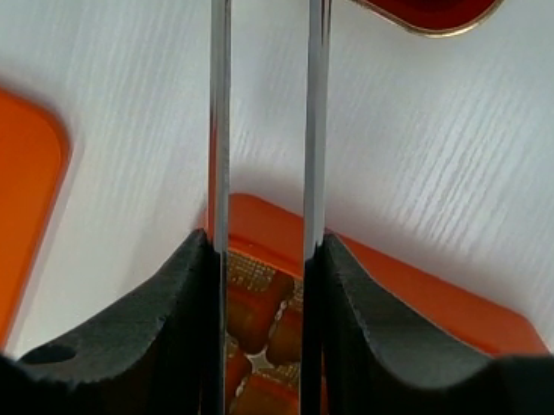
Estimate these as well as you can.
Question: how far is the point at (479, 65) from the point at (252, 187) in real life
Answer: The distance is about 5 inches.

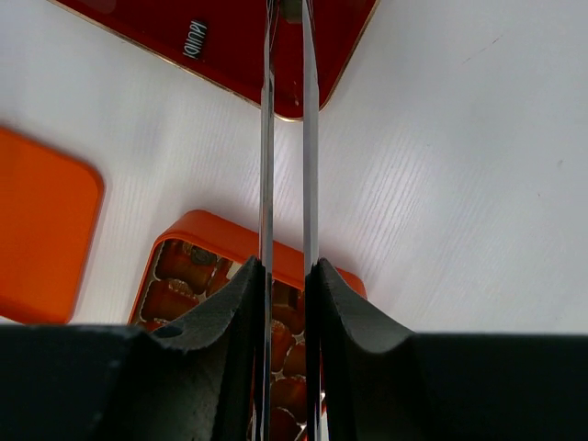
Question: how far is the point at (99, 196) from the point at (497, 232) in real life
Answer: The distance is about 14 inches.

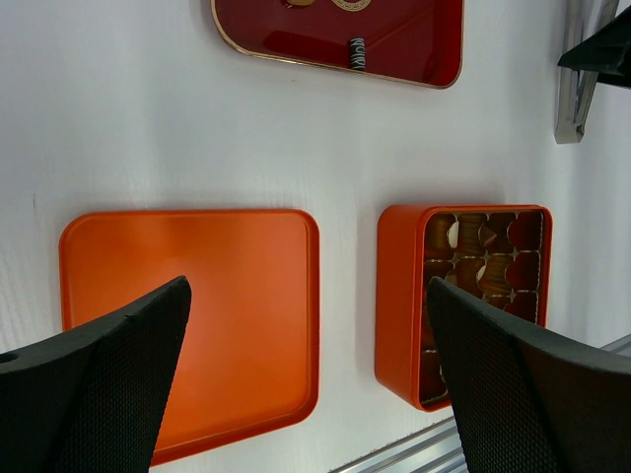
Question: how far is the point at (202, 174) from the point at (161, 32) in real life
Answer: The distance is about 4 inches.

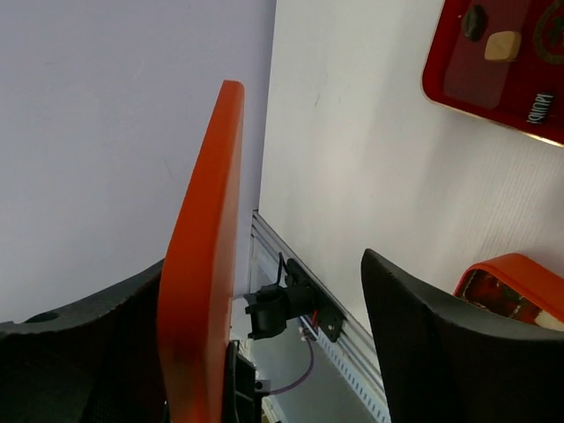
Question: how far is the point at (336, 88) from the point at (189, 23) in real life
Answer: The distance is about 13 inches.

